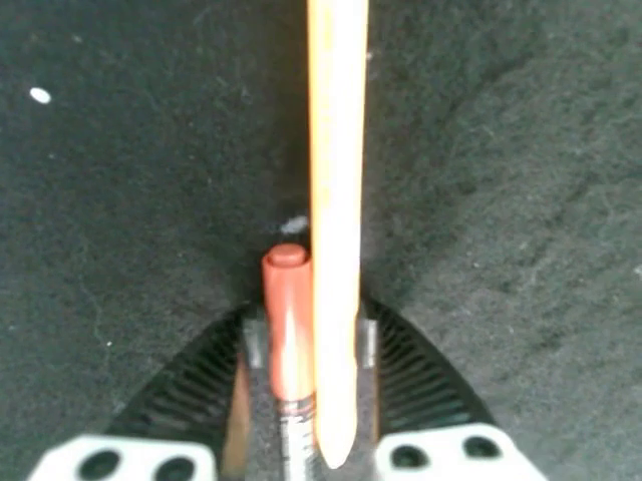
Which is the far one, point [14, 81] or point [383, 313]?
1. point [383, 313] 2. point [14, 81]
1
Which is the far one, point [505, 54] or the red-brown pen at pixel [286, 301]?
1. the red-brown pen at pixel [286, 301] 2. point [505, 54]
1
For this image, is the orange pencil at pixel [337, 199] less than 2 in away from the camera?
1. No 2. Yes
1
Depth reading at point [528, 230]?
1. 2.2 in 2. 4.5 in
2
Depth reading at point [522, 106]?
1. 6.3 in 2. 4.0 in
2
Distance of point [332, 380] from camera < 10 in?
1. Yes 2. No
1
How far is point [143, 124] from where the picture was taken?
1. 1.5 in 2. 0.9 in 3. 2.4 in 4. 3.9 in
4
